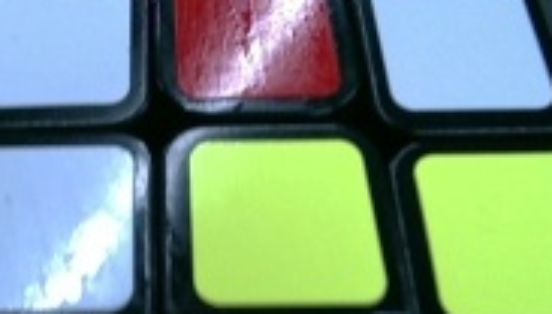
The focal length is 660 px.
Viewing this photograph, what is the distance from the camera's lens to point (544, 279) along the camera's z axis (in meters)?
0.066

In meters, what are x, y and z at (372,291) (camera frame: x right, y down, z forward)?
(0.009, 0.013, 0.063)

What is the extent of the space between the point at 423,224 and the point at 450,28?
0.97 inches

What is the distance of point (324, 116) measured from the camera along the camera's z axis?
7.2cm

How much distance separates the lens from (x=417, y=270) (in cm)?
6.5

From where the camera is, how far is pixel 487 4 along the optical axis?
81 millimetres

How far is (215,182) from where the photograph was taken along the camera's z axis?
66mm

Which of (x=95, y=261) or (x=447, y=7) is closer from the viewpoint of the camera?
(x=95, y=261)

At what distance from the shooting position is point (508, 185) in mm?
70

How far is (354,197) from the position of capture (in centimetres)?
6.7

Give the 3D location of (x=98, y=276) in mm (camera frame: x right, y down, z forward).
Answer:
(-17, 11, 59)

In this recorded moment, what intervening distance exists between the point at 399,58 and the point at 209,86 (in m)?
0.021

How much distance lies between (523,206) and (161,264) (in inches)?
1.42

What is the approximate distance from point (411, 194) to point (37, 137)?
0.126 ft

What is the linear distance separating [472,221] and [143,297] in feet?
0.107

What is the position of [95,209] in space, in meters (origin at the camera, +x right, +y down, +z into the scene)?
(-0.018, 0.005, 0.063)

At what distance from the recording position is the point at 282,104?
7.1cm

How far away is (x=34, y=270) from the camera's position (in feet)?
0.193

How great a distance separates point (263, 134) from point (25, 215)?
0.026m
